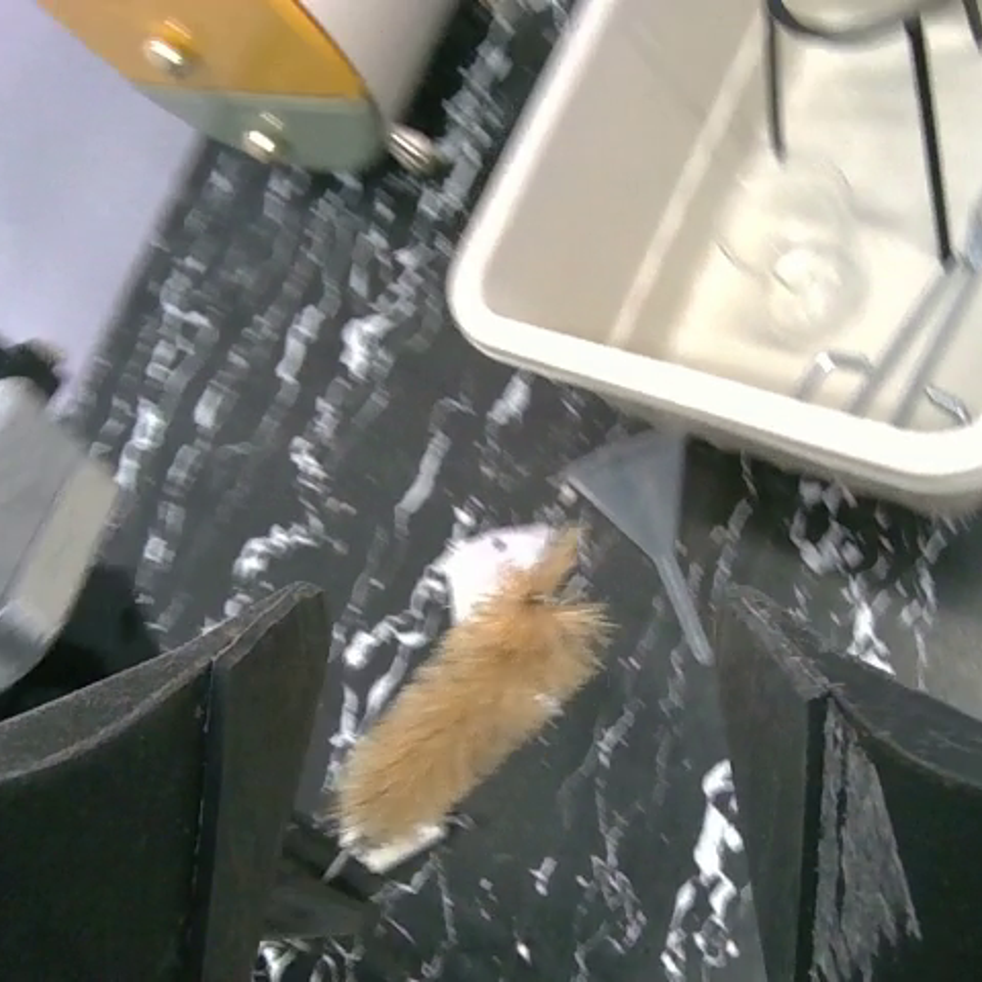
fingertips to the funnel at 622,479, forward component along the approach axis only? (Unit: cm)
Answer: 21.4 centimetres
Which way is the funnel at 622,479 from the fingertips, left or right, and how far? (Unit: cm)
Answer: 4.1 centimetres right
